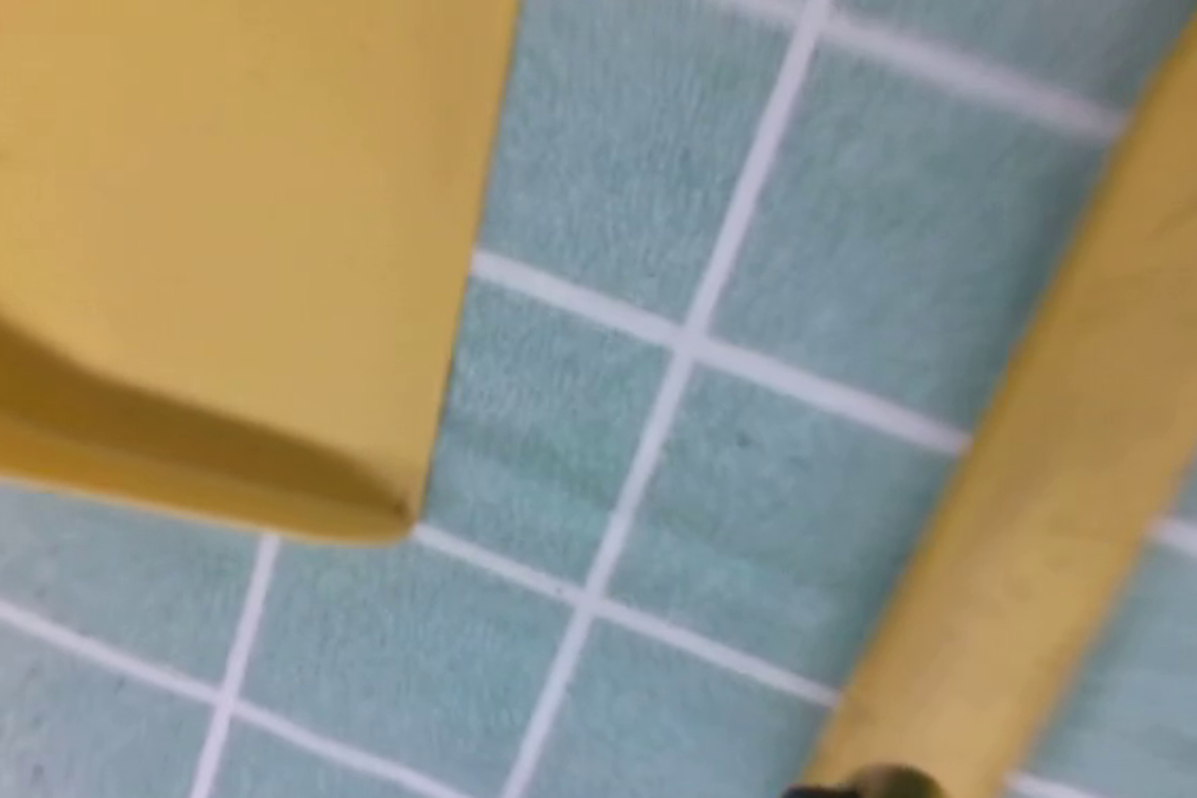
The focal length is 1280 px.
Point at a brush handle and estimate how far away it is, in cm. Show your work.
Pixel: (1044, 513)
Edges: (987, 412), (1169, 503)
Apparent size = sqrt((1169 - 987)**2 + (503 - 412)**2) = 203 px
True size ~ 2.3 cm
Distance = focal length * true size / apparent size = 1280 * 2.3 / 203 = 14.5 cm
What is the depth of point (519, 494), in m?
0.183
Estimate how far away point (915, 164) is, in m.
0.159
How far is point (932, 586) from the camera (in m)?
0.160
